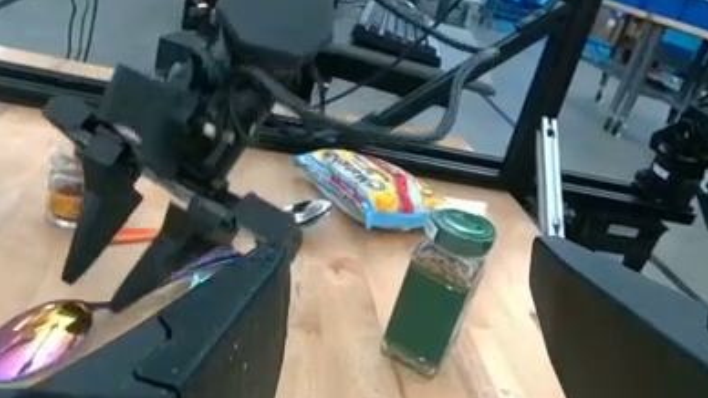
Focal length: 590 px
From where this photo was taken, how far away is pixel (x=66, y=243)? A rough figure will do.
=> 429 mm
How far from the camera would you say pixel (x=227, y=384) is? A rough figure will do.
=> 73 mm
Could you estimate how far pixel (x=572, y=0) is from the camera? A rough figure will do.
=> 644 mm
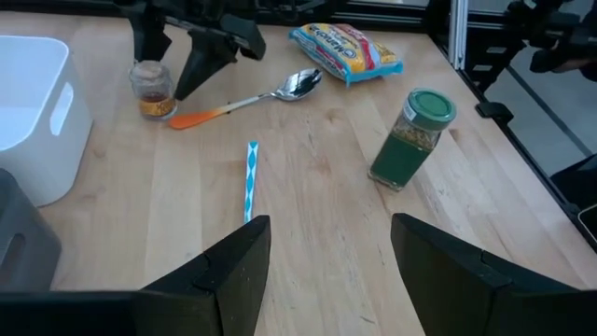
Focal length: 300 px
From where this photo was taken, how far away is pixel (x=267, y=85)? A rough figure will do.
=> 409 mm
How far from the camera would you say pixel (x=289, y=190) is? A rough figure will do.
=> 316 mm
Could you estimate how far pixel (x=98, y=122) is from the camera? A rough figure will do.
=> 328 mm
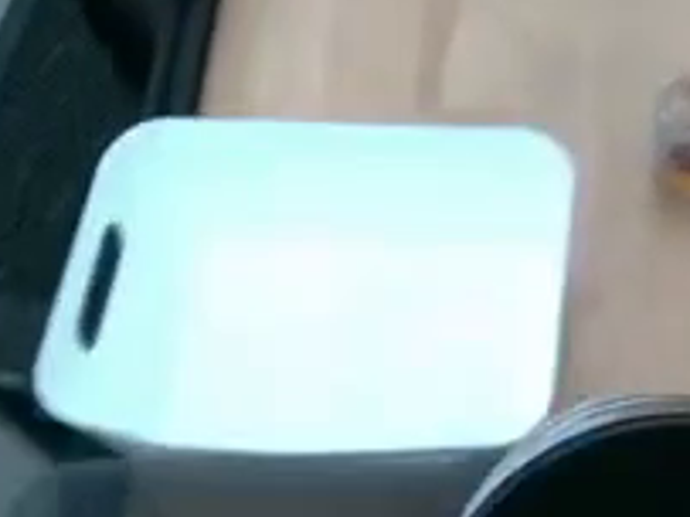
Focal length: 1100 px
From where this photo was taken, how far away is pixel (x=348, y=307)? A rough figure will do.
=> 497 mm
How far from the camera would you say pixel (x=317, y=498) is? A rough figure will do.
=> 451 mm
Could you estimate how far pixel (x=501, y=423) is from the camera? A rough figure will do.
=> 398 mm
